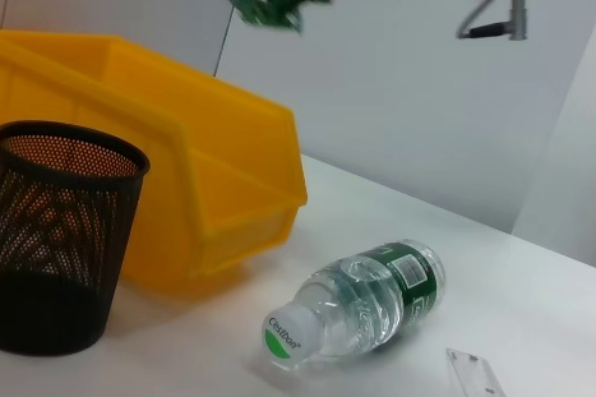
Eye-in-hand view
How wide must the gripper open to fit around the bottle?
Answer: roughly 5.7 cm
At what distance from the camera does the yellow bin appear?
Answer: I'd say 60.0 cm.
